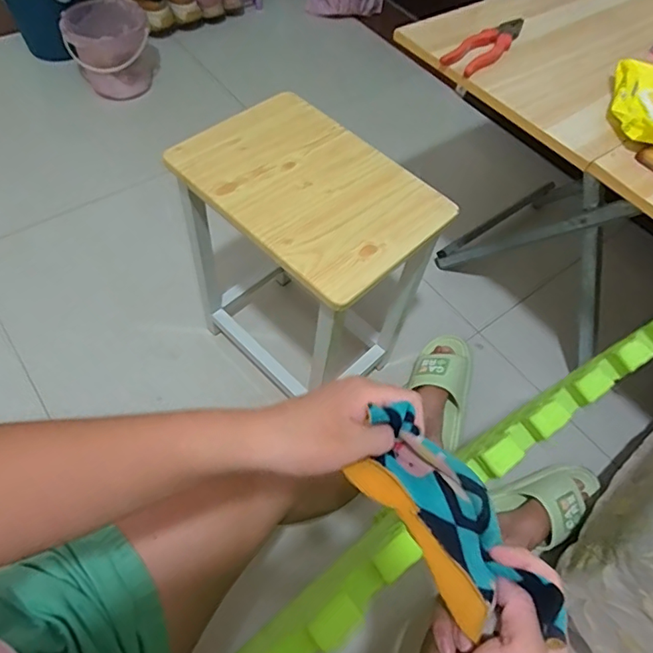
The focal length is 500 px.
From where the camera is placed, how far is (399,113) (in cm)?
176.9

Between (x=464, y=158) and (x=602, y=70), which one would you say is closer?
(x=602, y=70)

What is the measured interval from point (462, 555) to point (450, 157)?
53.13 inches

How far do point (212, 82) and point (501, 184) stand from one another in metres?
1.068

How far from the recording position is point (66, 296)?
1145 millimetres

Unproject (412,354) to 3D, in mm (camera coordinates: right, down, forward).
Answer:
(180, 58, 1046)

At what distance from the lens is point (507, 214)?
122.8cm

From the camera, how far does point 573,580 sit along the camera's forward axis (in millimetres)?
668

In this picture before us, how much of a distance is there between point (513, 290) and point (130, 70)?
1157mm

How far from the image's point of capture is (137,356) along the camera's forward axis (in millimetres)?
1138

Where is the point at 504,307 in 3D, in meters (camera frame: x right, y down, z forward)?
(0.408, -0.043, 1.146)

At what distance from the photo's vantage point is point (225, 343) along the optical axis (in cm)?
111.2

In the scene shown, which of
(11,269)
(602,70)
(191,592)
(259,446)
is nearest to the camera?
(259,446)

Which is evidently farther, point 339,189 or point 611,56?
point 611,56

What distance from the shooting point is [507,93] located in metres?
0.669

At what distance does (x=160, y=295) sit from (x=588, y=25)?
97.4 cm

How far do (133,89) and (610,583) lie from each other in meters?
1.548

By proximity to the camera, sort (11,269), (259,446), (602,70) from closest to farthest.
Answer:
(259,446) < (602,70) < (11,269)

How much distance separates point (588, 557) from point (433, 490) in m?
0.511

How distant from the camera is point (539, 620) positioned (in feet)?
0.938

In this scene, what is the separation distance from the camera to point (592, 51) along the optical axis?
2.464 ft

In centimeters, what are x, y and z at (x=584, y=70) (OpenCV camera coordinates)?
(37.4, -37.0, 72.1)

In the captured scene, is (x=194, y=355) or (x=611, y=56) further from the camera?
(x=194, y=355)
